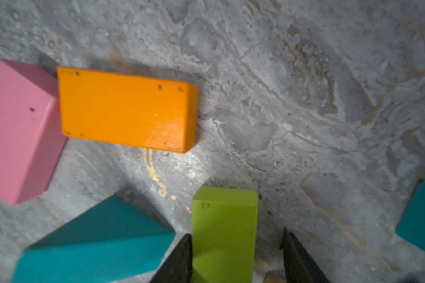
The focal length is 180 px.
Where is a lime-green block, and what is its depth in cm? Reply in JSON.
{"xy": [223, 228], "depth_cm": 7.7}
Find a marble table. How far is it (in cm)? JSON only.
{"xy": [324, 96], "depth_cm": 8.4}
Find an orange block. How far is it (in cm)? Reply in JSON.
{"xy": [125, 109], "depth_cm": 7.8}
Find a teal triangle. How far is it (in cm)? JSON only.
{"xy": [96, 243], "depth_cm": 7.4}
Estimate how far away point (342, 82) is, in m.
0.082
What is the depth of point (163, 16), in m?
0.082
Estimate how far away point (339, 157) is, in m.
0.088
